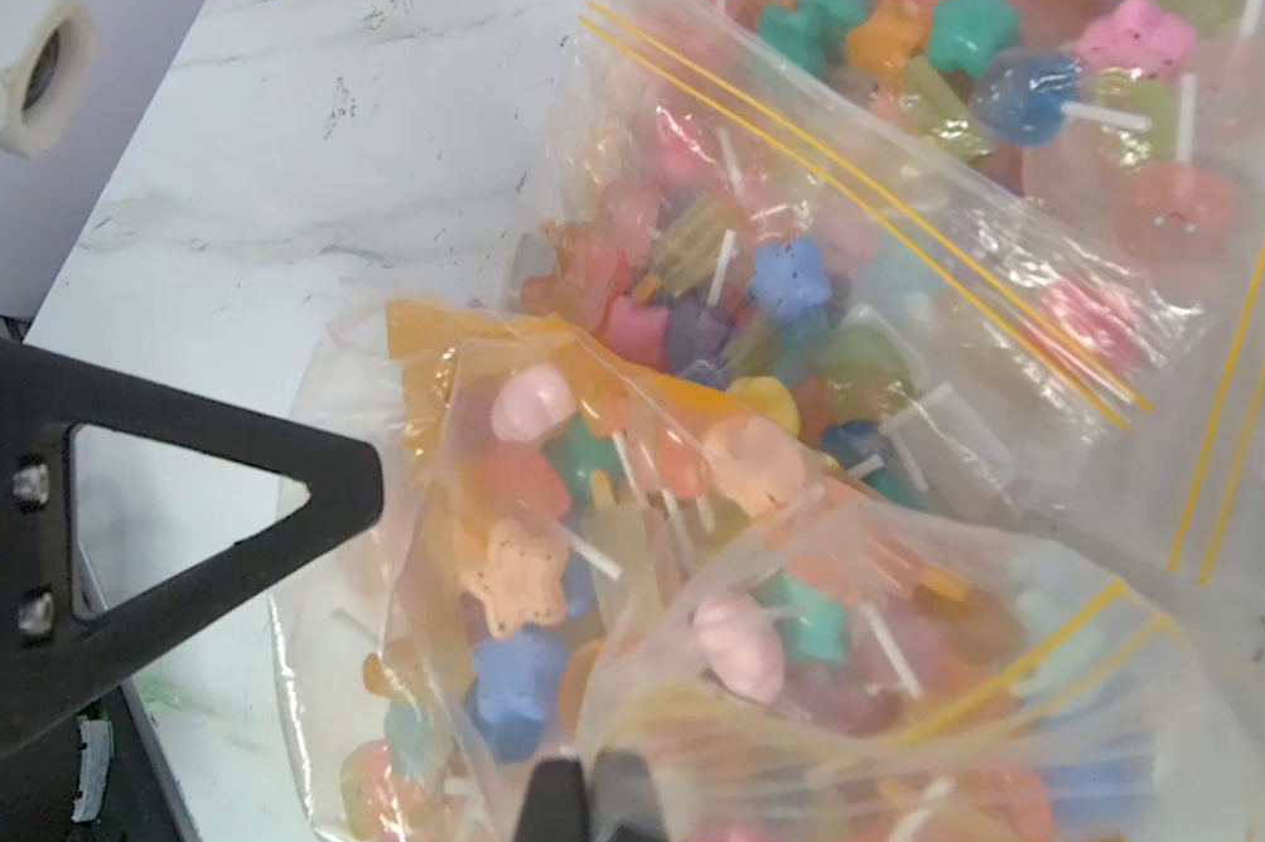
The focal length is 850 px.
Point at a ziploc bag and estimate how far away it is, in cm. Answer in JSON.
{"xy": [776, 252], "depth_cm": 23.0}
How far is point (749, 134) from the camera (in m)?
0.24
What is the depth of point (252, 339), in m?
0.38
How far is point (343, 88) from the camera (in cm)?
39.0
